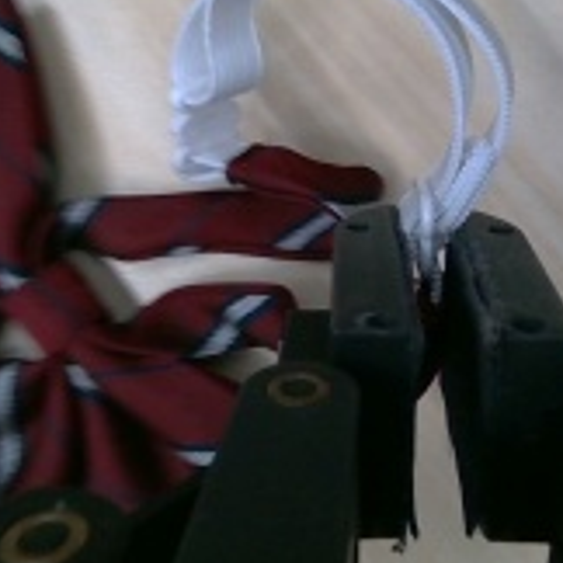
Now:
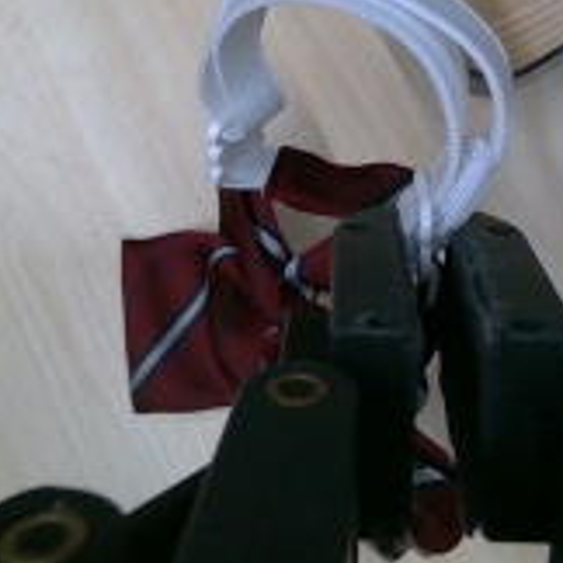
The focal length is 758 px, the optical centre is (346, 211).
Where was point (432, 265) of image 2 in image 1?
moved
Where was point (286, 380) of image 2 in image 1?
on the gripper
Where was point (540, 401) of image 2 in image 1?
on the gripper
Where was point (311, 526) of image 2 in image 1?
on the gripper
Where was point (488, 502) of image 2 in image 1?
on the gripper
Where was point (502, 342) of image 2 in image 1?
on the gripper
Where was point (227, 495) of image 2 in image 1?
on the gripper
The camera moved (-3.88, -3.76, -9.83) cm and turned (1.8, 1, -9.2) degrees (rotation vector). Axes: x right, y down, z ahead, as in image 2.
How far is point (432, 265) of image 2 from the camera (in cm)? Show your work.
Match in image 1: it moved, so can't triangulate
Depth by eye ≈ 10.5 cm
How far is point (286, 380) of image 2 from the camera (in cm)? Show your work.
Match in image 1: it moves with the camera, so can't triangulate
Depth by eye ≈ 7.4 cm
